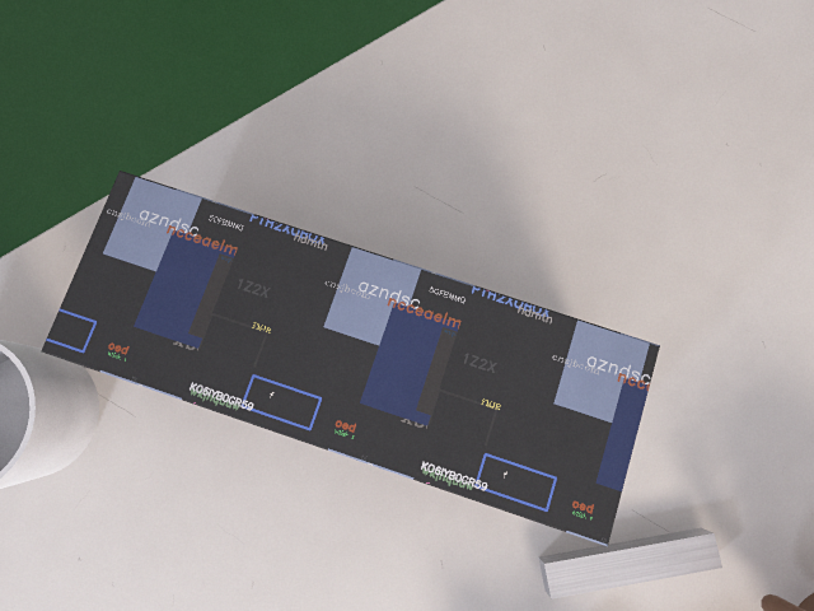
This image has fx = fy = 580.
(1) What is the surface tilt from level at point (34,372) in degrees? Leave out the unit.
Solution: 90
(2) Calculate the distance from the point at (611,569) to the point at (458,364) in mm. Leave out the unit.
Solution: 152
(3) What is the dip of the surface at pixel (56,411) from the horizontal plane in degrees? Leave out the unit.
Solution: 88
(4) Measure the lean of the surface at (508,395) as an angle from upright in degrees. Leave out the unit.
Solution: 90
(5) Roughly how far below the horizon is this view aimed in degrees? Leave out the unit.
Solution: 81
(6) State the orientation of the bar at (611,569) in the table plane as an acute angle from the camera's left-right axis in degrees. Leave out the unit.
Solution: 10
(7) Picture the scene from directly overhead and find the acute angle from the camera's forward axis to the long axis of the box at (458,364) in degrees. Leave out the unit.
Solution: 72
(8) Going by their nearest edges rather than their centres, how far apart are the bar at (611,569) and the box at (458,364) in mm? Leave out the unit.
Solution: 26
